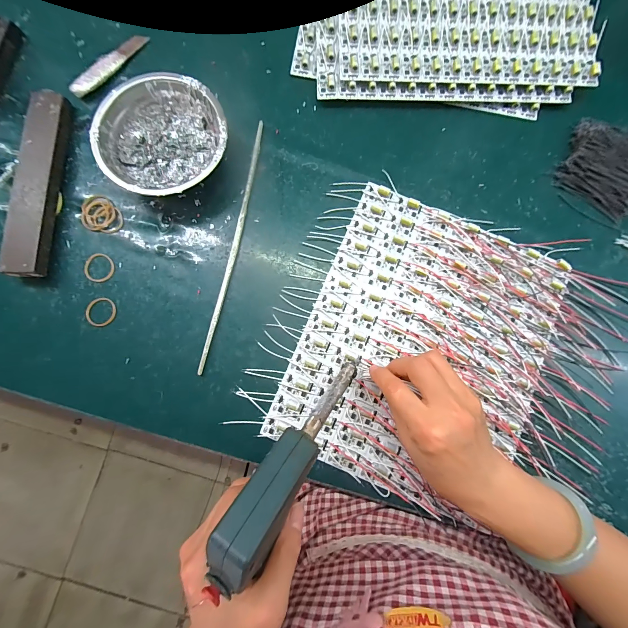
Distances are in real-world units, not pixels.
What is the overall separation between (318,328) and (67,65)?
0.41 metres

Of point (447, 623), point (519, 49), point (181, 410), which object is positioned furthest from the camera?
point (519, 49)

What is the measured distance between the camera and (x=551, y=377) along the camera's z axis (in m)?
0.30

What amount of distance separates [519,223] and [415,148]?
14.4cm

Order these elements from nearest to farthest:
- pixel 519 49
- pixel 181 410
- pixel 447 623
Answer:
pixel 447 623 < pixel 181 410 < pixel 519 49

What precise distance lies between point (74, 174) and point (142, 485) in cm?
104.6

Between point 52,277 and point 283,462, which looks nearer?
point 283,462

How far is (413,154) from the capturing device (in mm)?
332

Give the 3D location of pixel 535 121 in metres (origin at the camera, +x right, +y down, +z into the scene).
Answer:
(0.257, -0.223, 0.337)

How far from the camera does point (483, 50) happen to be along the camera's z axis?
0.32 m

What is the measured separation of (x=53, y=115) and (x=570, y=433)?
628 mm

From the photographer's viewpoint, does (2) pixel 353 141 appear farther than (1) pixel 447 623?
Yes

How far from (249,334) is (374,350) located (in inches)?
5.16

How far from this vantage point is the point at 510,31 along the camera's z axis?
1.056 ft

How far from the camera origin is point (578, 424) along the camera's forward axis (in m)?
0.30

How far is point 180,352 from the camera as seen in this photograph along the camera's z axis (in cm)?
29.7

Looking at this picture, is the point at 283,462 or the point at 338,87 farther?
the point at 338,87

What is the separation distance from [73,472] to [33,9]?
3.794ft

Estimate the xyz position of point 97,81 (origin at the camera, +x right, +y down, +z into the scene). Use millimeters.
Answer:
(-239, -257, 321)

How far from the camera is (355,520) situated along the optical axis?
0.33m

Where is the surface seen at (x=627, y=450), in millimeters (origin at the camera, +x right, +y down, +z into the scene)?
(320, 139, 297)

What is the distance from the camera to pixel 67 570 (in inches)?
34.74

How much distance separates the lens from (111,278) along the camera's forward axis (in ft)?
1.00
